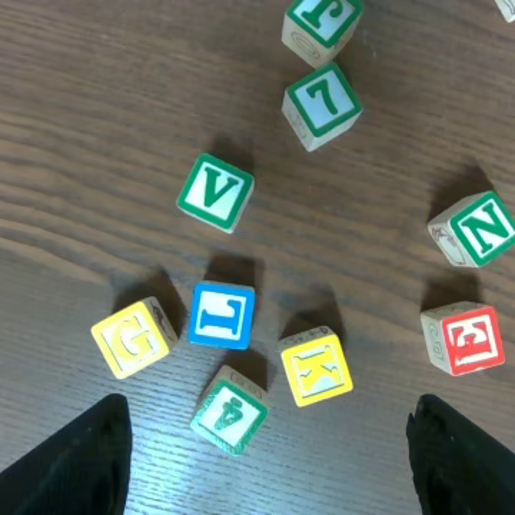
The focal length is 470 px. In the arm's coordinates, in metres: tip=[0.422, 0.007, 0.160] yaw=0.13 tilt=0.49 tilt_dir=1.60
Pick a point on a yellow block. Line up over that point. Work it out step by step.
Yellow block: at (128, 331)
Going straight down, the gripper lands at: (249, 335)
Offset right in the image ≈ -0.060 m
Offset up in the image ≈ 0.002 m
Image right, in the arm's axes = (cos(yaw), sin(yaw)) = (cos(0.13), sin(0.13)) = (0.992, 0.130)
Image up, in the arm's axes = (-sin(yaw), cos(yaw)) = (-0.130, 0.992)
Move = offset right × image right + offset up × image up = -0.060 × (0.992, 0.130) + 0.002 × (-0.130, 0.992) = (-0.060, -0.006) m
Target = tip + move = (0.422, 0.007) + (-0.060, -0.006) = (0.362, 0.001) m
Distance to move = √((-0.060)² + (-0.006)²) = 0.060 m
Lined up before the move (within 0.02 m)? 0.060 ≥ 0.02, so no
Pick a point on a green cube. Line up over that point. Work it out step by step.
Green cube: at (216, 192)
Going straight down, the gripper lands at: (249, 335)
Offset right in the image ≈ -0.017 m
Offset up in the image ≈ 0.071 m
Image right, in the arm's axes = (cos(yaw), sin(yaw)) = (cos(0.13), sin(0.13)) = (0.992, 0.130)
Image up, in the arm's axes = (-sin(yaw), cos(yaw)) = (-0.130, 0.992)
Move = offset right × image right + offset up × image up = -0.017 × (0.992, 0.130) + 0.071 × (-0.130, 0.992) = (-0.026, 0.068) m
Target = tip + move = (0.422, 0.007) + (-0.026, 0.068) = (0.396, 0.075) m
Distance to move = √((-0.026)² + 0.068²) = 0.073 m
Lined up before the move (within 0.02 m)? 0.073 ≥ 0.02, so no
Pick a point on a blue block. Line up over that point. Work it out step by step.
Blue block: at (223, 301)
Going straight down, the gripper lands at: (249, 335)
Offset right in the image ≈ -0.013 m
Offset up in the image ≈ 0.017 m
Image right, in the arm's axes = (cos(yaw), sin(yaw)) = (cos(0.13), sin(0.13)) = (0.992, 0.130)
Image up, in the arm's axes = (-sin(yaw), cos(yaw)) = (-0.130, 0.992)
Move = offset right × image right + offset up × image up = -0.013 × (0.992, 0.130) + 0.017 × (-0.130, 0.992) = (-0.015, 0.015) m
Target = tip + move = (0.422, 0.007) + (-0.015, 0.015) = (0.407, 0.022) m
Distance to move = √((-0.015)² + 0.015²) = 0.021 m
Lined up before the move (within 0.02 m)? 0.021 ≥ 0.02, so no
